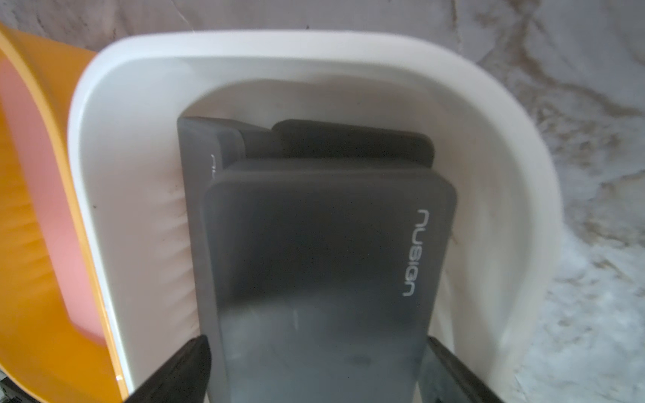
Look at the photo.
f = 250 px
From where the camera is, is the point at (90, 245) the more distant one compared to the point at (578, 370)?
[a] Yes [b] No
b

From where this photo was taken, how far away is the white tub @ (121, 216)?
[a] 11.5 centimeters [b] 6.0 centimeters
a

i need the depth for the point at (504, 17)
[a] 10.1 centimeters [b] 6.8 centimeters
a

Distance of the point at (168, 345) from camera < 30 centimeters?
[a] No [b] Yes
b

